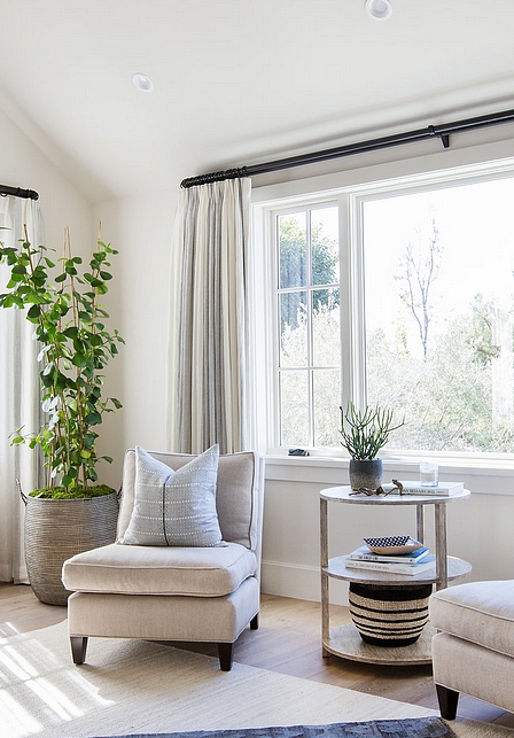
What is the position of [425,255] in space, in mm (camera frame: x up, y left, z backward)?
(575, -849, -4407)

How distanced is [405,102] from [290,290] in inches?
48.8

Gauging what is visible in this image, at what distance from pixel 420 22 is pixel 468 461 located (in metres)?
1.99

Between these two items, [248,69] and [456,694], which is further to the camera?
[248,69]

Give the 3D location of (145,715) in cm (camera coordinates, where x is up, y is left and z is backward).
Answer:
(-118, 38, -310)

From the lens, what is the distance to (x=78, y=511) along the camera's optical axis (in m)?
4.69

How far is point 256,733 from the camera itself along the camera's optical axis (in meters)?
2.91

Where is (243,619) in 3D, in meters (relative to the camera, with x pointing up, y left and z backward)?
(-1.02, 0.05, -3.66)

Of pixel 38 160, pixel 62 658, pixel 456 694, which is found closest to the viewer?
pixel 456 694

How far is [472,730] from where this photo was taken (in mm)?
2933

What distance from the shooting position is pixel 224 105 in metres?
4.55

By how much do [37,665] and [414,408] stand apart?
2.09 meters

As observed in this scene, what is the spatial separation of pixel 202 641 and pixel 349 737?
89 cm

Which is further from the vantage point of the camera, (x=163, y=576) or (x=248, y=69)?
(x=248, y=69)

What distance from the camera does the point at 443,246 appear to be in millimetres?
4346

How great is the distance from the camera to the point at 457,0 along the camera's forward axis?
3.49 m

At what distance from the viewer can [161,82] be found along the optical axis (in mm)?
4543

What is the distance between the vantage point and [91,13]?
14.0 ft

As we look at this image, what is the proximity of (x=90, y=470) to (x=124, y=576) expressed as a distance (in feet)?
4.73

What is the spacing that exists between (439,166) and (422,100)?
1.06ft

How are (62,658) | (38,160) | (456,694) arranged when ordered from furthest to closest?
(38,160), (62,658), (456,694)

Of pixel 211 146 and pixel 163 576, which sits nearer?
pixel 163 576

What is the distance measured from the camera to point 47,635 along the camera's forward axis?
4147 mm
